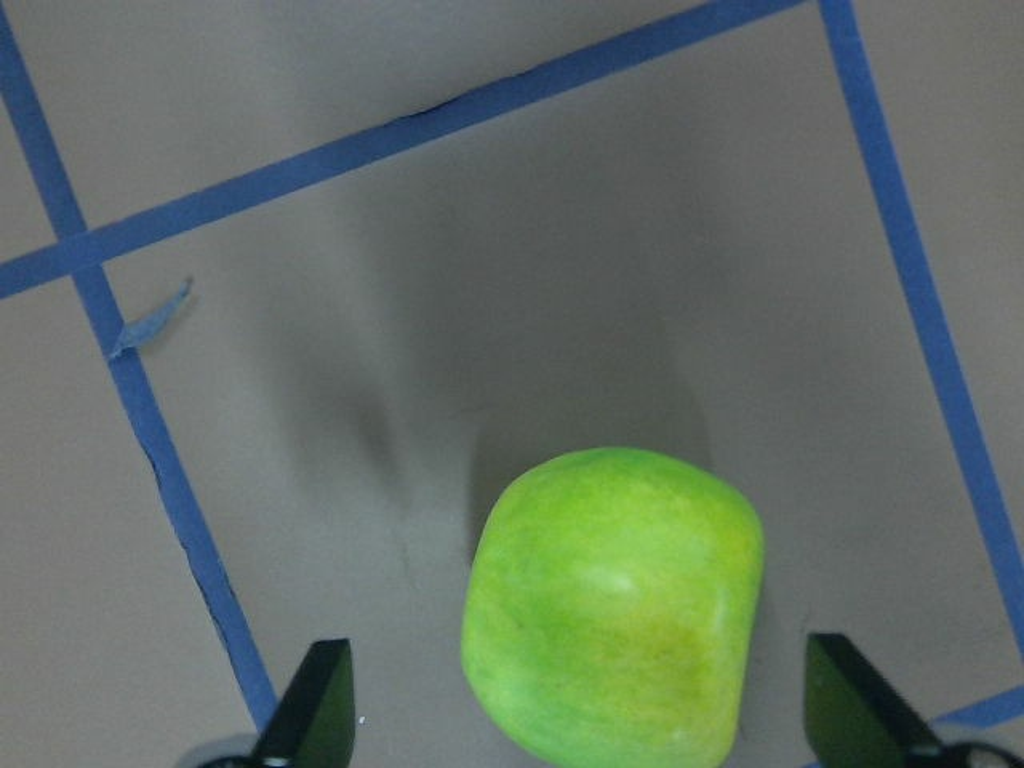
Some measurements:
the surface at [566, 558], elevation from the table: 56 mm.
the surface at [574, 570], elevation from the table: 57 mm.
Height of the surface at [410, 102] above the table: 0 mm.
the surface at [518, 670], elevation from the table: 58 mm.
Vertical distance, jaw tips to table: 74 mm.
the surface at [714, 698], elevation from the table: 58 mm.
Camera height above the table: 227 mm.
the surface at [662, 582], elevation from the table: 59 mm.
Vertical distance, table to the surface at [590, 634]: 61 mm.
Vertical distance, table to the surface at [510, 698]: 57 mm.
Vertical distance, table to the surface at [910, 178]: 0 mm.
